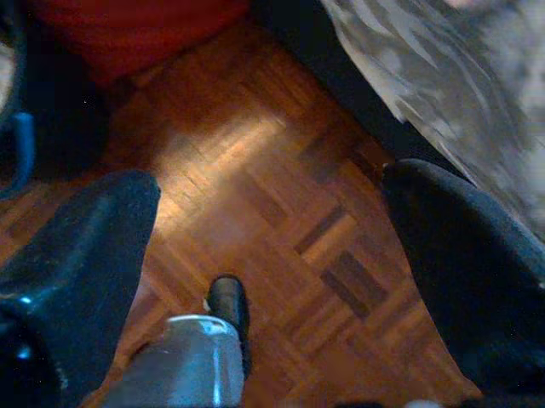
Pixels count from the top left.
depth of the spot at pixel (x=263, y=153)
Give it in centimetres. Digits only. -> 64.4
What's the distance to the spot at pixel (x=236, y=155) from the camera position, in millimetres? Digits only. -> 645
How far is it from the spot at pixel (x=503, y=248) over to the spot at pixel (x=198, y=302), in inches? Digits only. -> 25.0
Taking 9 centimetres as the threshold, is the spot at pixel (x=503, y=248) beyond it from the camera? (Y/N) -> N
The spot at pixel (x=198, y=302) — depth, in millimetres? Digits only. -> 643
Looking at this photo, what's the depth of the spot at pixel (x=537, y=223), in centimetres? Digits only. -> 41.0
